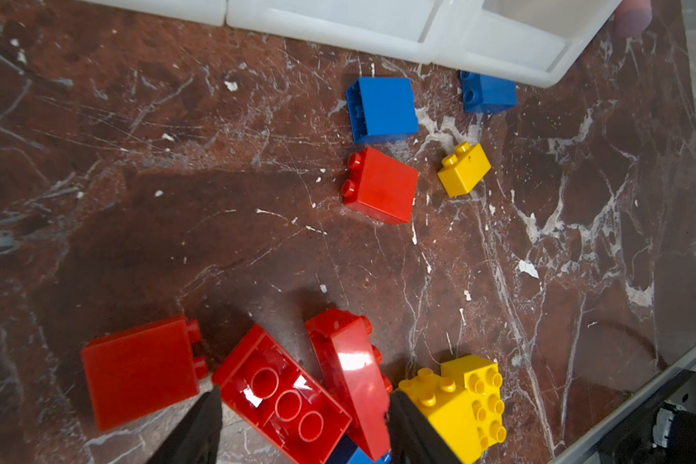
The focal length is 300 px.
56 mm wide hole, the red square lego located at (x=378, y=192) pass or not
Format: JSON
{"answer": true}
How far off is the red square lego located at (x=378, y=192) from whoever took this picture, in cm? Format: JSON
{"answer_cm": 17.2}
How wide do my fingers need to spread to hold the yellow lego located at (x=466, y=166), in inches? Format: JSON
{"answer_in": 1.4}
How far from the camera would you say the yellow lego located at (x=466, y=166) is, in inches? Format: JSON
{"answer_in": 7.9}
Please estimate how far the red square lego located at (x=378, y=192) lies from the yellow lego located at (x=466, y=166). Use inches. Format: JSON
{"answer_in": 3.0}
